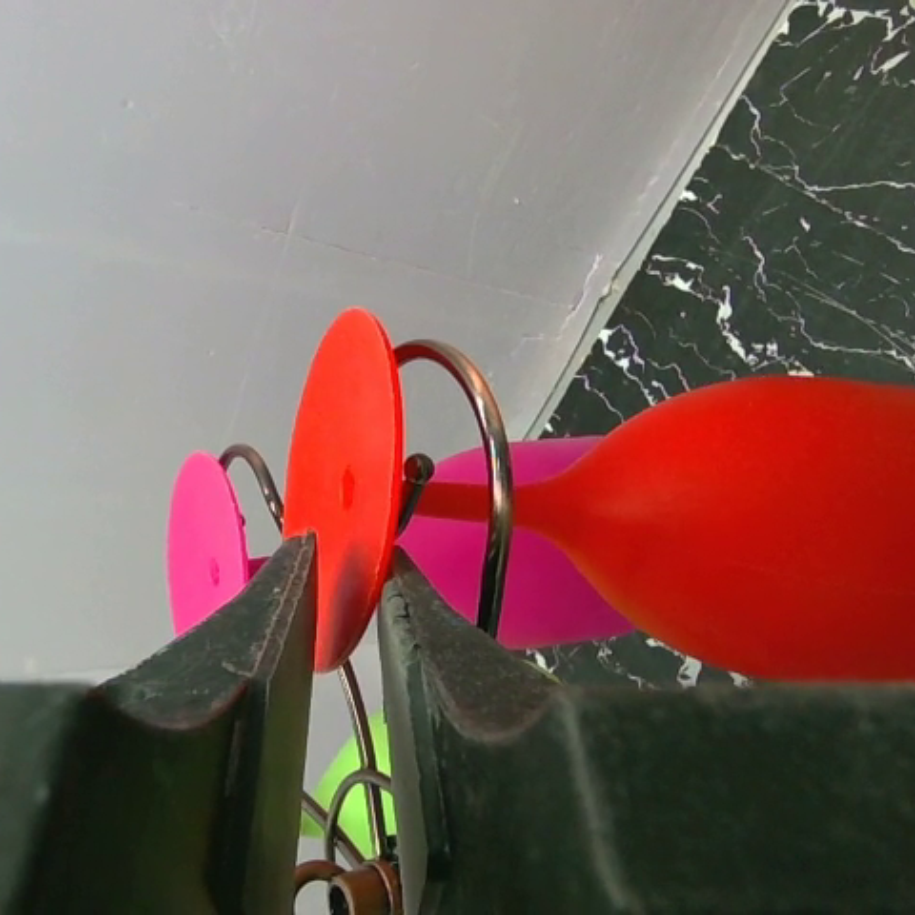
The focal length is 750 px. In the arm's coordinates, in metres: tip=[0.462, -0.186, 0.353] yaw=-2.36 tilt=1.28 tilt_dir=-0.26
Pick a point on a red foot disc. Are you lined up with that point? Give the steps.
Red foot disc: pixel (345, 460)
Spot straight below the gripper: (344, 557)
Gap right in the picture ≈ -0.002 m
Gap up in the picture ≈ 0.020 m
Picture right, in the arm's axes = (cos(yaw), sin(yaw)) = (cos(-2.36), sin(-2.36)) = (-0.710, -0.704)
Picture up, in the arm's axes = (-sin(yaw), cos(yaw)) = (0.704, -0.710)
Move = gap right · picture right + gap up · picture up = -0.002 · (-0.710, -0.704) + 0.020 · (0.704, -0.710) = (0.015, -0.013) m
Target = tip + move = (0.462, -0.186) + (0.015, -0.013) = (0.477, -0.199) m
Distance to move = √(0.015² + (-0.013)²) = 0.01985 m
Lined up (within 0.02 m)? 0.01985 < 0.02, so yes
